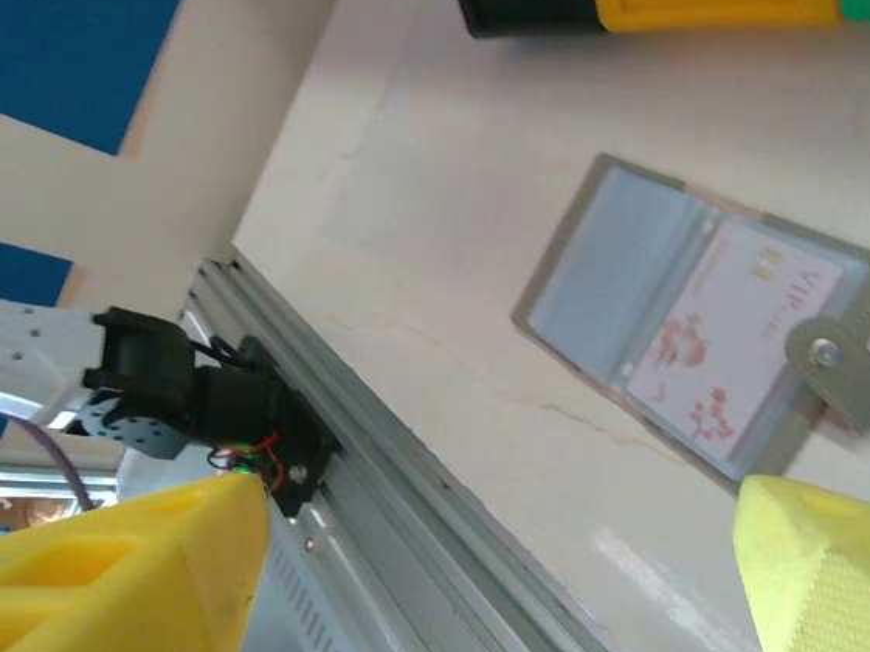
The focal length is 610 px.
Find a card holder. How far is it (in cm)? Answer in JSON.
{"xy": [718, 317], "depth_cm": 25.0}
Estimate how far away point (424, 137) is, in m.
0.47
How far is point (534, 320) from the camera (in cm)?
33.0
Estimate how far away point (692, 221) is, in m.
0.28
